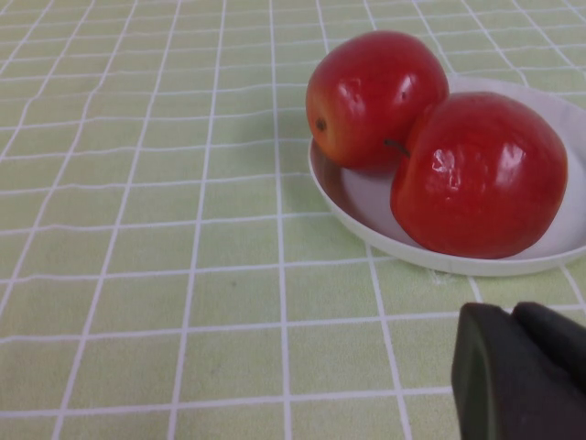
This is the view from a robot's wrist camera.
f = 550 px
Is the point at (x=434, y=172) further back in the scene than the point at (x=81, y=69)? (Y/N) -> N
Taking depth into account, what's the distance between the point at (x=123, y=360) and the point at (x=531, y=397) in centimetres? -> Between the point at (x=123, y=360) and the point at (x=531, y=397), the distance is 21.6 centimeters.
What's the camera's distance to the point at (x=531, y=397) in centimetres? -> Judging by eye, the point at (x=531, y=397) is 7.5 centimeters from the camera.
